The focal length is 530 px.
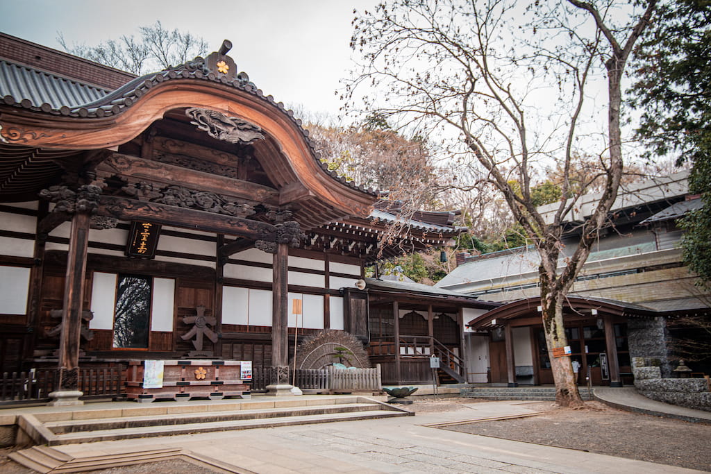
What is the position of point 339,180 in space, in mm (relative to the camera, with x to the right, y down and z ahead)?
(-334, -1202, 11344)

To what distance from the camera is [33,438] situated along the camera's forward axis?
6293 mm

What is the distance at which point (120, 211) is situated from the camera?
31.0 feet

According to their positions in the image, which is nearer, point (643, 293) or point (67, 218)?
point (67, 218)

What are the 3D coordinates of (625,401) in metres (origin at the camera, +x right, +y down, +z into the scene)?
(6.62, 4.03, 12.98)

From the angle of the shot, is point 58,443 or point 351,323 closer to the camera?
point 58,443

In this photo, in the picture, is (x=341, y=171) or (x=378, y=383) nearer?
(x=378, y=383)

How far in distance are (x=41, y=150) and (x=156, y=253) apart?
4.30 meters

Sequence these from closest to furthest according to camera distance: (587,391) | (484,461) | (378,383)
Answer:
(484,461) < (378,383) < (587,391)

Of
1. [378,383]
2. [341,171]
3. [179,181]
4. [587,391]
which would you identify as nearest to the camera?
[179,181]

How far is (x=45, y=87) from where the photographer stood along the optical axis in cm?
1116

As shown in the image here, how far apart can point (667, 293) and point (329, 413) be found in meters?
15.3

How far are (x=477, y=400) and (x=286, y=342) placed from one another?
697 cm

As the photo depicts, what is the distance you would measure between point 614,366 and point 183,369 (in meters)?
13.4

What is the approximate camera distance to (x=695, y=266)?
54.0ft

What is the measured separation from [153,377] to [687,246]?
642 inches

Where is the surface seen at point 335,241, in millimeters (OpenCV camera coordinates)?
(-596, 121, 15438)

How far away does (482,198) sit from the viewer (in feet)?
40.7

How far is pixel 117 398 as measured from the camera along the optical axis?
30.1ft

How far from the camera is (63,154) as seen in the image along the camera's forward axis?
27.9 feet

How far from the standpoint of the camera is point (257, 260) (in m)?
13.9

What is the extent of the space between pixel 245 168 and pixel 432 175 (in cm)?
427

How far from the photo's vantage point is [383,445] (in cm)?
653
